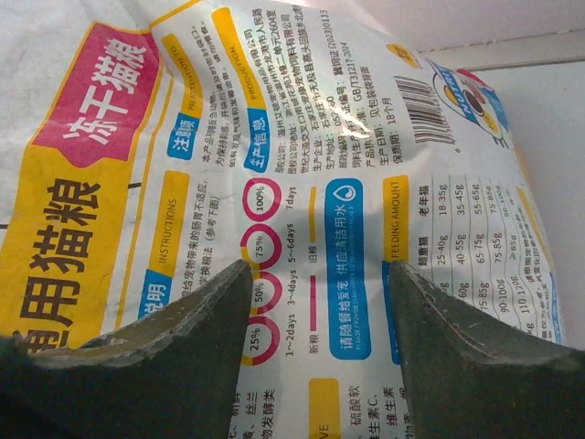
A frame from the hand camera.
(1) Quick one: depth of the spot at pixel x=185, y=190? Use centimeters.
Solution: 15.6
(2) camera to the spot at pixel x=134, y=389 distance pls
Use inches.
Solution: 2.4
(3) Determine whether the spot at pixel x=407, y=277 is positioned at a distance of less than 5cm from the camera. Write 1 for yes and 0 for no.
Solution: 0
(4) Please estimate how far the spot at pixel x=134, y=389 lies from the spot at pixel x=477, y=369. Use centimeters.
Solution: 5.4
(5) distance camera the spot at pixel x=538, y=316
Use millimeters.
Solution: 135
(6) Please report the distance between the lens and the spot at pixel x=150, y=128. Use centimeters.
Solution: 16.8
